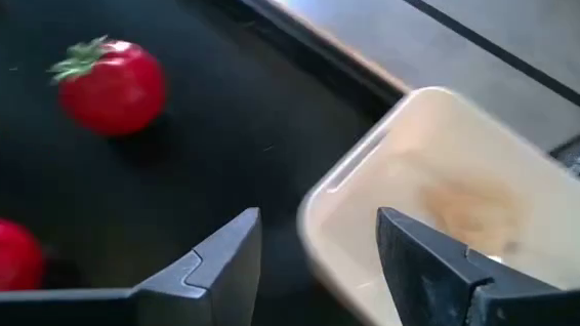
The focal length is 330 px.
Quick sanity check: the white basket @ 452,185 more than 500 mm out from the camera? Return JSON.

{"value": false}

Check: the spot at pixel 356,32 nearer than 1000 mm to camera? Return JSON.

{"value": false}

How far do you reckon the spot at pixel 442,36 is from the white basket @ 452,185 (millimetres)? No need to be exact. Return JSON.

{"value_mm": 1571}

